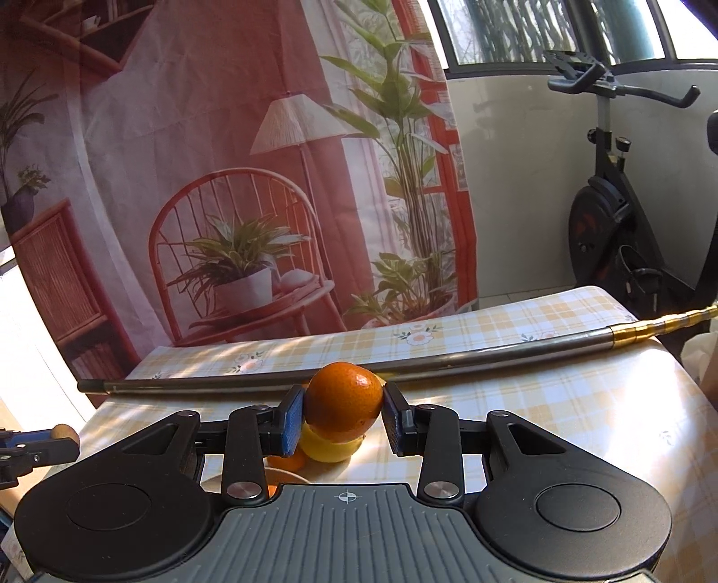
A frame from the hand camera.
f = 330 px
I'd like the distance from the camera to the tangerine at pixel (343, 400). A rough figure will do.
12 cm from the camera.
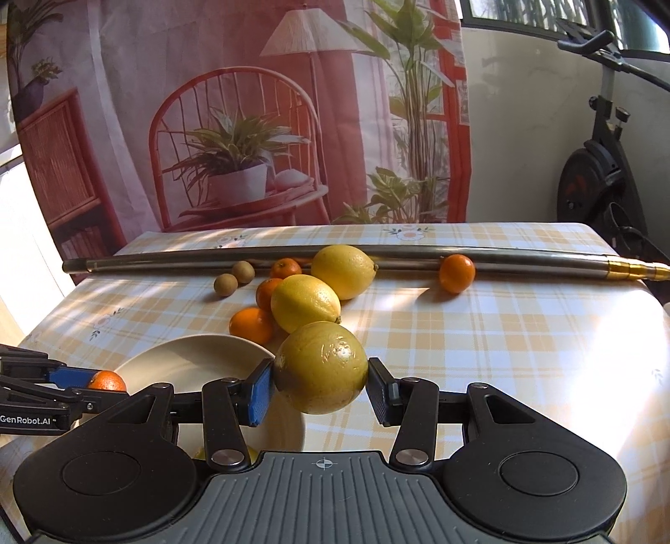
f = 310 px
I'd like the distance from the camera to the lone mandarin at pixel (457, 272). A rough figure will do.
28 cm from the camera.
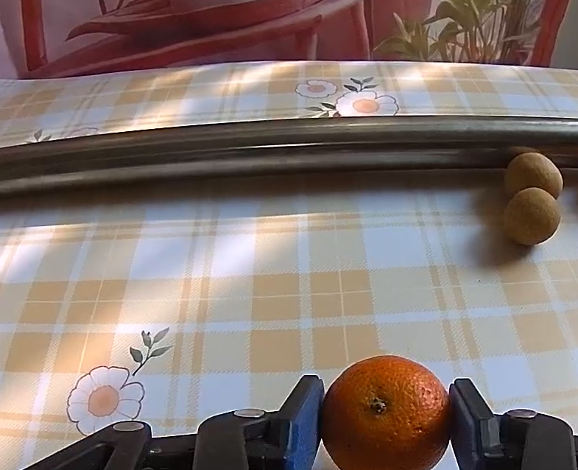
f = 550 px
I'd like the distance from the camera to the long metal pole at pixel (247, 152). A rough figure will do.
27 cm from the camera.
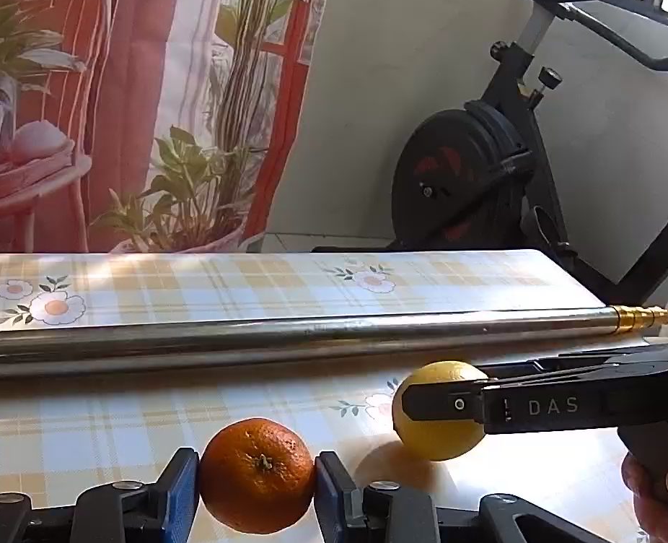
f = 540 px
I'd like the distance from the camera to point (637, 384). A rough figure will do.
19 cm from the camera.
